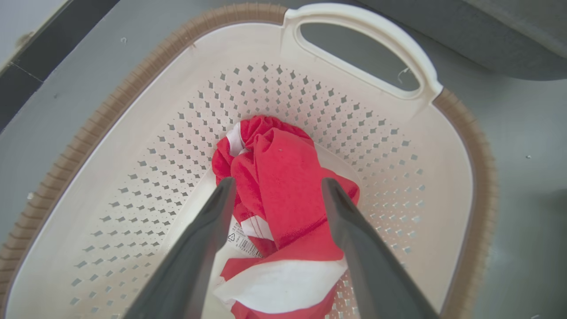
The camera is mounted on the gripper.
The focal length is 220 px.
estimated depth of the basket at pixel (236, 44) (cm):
16.0
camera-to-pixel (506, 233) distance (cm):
26.0
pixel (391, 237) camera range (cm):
17.4
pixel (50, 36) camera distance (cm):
26.1
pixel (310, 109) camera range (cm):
21.5
